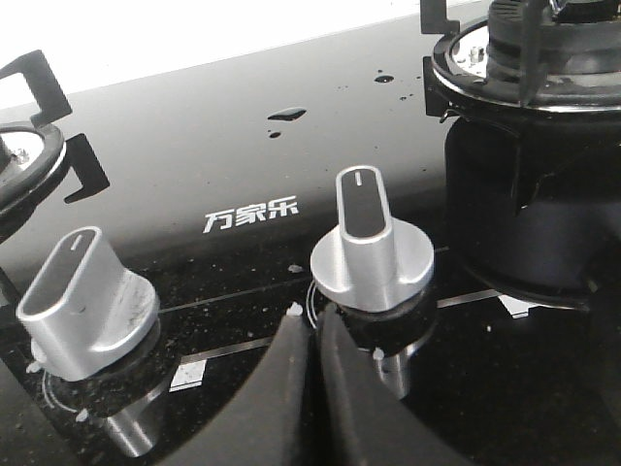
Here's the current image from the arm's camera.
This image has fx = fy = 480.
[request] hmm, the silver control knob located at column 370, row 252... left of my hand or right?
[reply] right
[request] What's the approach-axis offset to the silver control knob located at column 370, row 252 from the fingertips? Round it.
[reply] 3 centimeters
